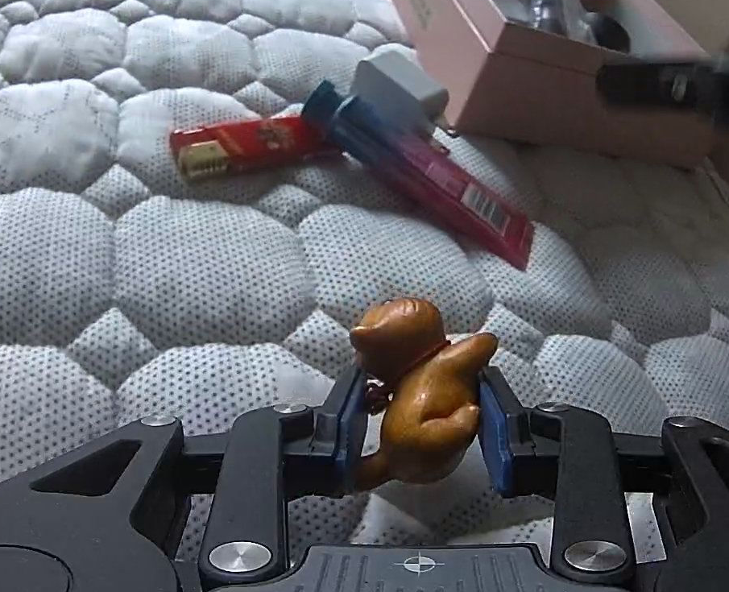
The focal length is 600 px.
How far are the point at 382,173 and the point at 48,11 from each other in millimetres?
221

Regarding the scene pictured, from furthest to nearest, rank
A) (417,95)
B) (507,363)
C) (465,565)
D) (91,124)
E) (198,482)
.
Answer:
(417,95) > (91,124) > (507,363) > (198,482) > (465,565)

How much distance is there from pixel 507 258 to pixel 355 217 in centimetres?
6.8

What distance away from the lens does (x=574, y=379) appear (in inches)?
8.53

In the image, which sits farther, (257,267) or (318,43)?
(318,43)

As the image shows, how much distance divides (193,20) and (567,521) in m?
0.336

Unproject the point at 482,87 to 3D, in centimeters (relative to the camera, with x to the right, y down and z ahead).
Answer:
(5.9, -10.5, 28.8)

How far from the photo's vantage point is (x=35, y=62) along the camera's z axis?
251mm

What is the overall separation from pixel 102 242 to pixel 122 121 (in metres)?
0.073

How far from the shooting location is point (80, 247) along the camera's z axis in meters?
0.198

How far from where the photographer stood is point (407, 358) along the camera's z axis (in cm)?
14.2

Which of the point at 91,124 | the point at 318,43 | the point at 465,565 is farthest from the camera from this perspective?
the point at 318,43

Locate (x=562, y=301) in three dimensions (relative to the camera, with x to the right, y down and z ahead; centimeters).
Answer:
(8.4, 0.3, 24.7)

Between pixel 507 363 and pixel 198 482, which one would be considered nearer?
pixel 198 482

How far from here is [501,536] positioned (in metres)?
0.173

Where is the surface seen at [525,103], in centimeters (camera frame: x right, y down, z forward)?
(8.6, -10.2, 30.2)

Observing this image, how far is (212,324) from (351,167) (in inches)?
4.33

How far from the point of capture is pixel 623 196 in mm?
325

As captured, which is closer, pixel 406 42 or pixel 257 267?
pixel 257 267

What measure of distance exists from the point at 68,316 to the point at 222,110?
13.0 centimetres

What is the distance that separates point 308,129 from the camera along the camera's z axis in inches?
10.46

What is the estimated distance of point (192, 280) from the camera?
0.665 feet

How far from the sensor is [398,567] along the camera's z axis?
6.4 centimetres
